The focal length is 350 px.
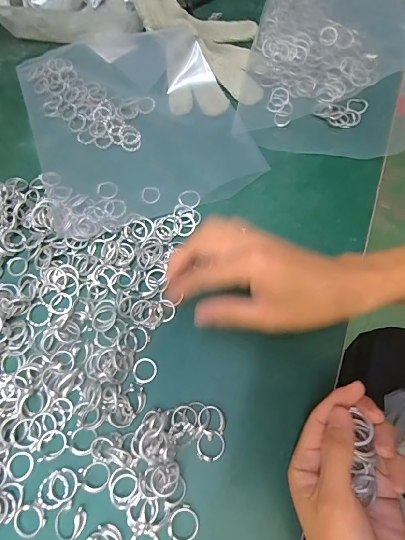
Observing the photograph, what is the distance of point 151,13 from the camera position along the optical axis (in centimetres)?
41.8

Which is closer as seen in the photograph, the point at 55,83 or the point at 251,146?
the point at 251,146

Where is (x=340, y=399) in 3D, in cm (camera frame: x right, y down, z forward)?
(9.1, 8.5, 23.0)

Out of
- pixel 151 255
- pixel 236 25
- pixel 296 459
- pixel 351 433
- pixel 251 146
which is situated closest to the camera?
pixel 351 433

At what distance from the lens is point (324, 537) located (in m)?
0.19

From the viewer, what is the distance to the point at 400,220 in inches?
47.57

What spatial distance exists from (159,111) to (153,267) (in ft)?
0.66

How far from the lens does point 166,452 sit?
0.822 feet

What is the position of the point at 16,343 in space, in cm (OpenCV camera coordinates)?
(-16.3, 6.4, 30.7)

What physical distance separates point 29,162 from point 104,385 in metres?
0.26

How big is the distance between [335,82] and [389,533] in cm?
42.8

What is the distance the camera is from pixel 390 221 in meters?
1.21

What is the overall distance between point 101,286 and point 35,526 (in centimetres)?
18.5

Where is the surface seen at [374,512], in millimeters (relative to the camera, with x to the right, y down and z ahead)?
(107, 151, 219)

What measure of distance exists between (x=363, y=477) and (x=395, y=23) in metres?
0.48

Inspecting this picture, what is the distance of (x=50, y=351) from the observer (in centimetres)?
30.0

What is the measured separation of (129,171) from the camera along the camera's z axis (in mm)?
381

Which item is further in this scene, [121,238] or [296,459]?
[121,238]

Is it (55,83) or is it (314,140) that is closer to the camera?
(314,140)

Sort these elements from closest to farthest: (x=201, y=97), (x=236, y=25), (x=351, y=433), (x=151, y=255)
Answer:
(x=351, y=433) → (x=151, y=255) → (x=201, y=97) → (x=236, y=25)

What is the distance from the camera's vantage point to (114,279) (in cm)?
32.5

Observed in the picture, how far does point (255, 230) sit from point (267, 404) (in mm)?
141

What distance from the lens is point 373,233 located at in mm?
1185
